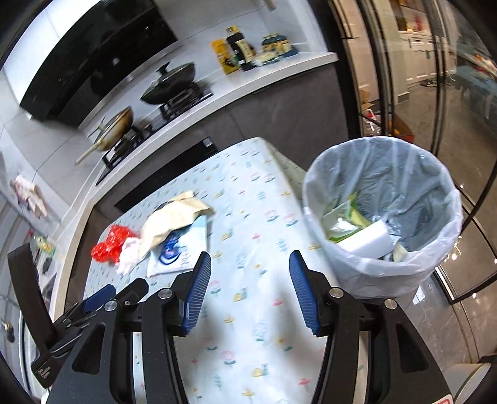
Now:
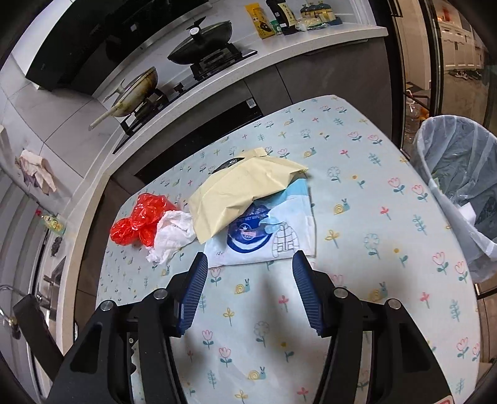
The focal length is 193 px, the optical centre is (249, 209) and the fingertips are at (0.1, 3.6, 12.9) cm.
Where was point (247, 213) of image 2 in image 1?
[168, 240]
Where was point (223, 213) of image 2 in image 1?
[151, 240]
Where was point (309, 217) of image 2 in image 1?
[202, 242]
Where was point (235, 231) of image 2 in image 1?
[163, 251]
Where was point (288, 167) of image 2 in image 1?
[195, 208]
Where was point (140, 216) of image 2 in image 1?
[111, 241]
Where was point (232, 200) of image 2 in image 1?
[157, 232]
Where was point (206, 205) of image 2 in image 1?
[145, 234]
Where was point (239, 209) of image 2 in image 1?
[161, 237]
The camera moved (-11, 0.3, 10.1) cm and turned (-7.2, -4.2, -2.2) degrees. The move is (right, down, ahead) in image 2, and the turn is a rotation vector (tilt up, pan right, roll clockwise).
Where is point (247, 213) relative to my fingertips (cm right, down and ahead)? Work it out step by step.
Same point in image 1: (168, 240)
Lens distortion: too large to triangulate
Estimated depth ≈ 20.5 cm
Right of the camera = (x − centre x) × depth / focal length = (247 − 249) × 20.5 / 193 = -0.2 cm
Down from the camera = (y − centre y) × depth / focal length = (213 − 209) × 20.5 / 193 = 0.4 cm
From the fingertips = (right, down, depth) − fingertips = (-0.2, 0.4, 20.5) − (0.1, 3.6, 12.9) = (-0.3, -3.2, 7.6) cm
If I closed now, would that point be between the fingertips? no
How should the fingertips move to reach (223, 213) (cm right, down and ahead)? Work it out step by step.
Same point in image 1: (151, 240)
Lens distortion: too large to triangulate
Estimated depth ≈ 18.7 cm
Right of the camera = (x − centre x) × depth / focal length = (223 − 249) × 18.7 / 193 = -2.5 cm
Down from the camera = (y − centre y) × depth / focal length = (213 − 209) × 18.7 / 193 = 0.4 cm
From the fingertips = (right, down, depth) − fingertips = (-2.5, 0.4, 18.7) − (0.1, 3.6, 12.9) = (-2.6, -3.2, 5.8) cm
If I closed now, would that point be between the fingertips? no
